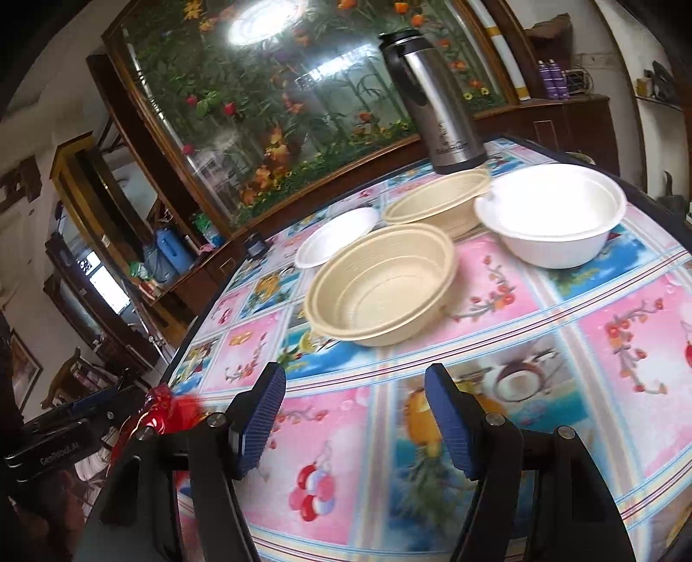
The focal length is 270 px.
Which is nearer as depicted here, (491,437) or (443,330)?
(491,437)

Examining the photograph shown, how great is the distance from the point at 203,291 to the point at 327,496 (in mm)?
1709

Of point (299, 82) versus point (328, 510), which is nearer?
point (328, 510)

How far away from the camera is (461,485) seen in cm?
10.8

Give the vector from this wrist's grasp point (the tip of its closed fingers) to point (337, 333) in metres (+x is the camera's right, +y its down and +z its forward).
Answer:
(-0.013, -0.010, 0.067)

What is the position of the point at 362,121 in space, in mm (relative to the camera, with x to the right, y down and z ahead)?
(45, -867, 1109)

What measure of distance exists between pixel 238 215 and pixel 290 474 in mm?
1559

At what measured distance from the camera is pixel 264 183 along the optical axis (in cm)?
129.4

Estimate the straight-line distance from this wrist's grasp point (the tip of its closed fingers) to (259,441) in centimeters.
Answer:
6.2

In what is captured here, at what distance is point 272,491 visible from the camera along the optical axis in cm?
15.6

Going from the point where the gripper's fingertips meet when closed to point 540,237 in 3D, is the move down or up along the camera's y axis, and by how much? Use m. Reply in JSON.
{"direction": "up", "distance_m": 0.076}

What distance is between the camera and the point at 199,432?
0.07m

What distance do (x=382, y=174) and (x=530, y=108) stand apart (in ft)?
2.84

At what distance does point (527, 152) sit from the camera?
14.55 inches

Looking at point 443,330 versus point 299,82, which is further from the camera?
point 299,82

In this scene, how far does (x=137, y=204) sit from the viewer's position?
3.10m

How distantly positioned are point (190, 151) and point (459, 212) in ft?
5.33

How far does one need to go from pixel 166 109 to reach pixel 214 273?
1137 millimetres

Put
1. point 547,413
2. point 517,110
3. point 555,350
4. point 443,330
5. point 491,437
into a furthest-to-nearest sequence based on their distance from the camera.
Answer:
point 517,110
point 443,330
point 555,350
point 547,413
point 491,437

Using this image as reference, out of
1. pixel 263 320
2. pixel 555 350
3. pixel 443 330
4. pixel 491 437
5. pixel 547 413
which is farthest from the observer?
pixel 263 320

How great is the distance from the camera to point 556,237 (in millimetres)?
135

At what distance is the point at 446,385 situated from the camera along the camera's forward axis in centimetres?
9.4

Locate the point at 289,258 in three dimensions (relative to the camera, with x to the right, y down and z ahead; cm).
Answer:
(-12.6, -7.8, 51.9)

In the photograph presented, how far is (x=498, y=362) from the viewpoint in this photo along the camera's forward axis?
15.6 centimetres

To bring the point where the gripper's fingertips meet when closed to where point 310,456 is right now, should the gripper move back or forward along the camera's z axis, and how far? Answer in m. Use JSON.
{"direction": "forward", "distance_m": 0.041}

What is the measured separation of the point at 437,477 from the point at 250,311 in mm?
381

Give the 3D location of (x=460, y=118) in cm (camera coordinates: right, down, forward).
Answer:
(19.5, -32.5, 37.4)
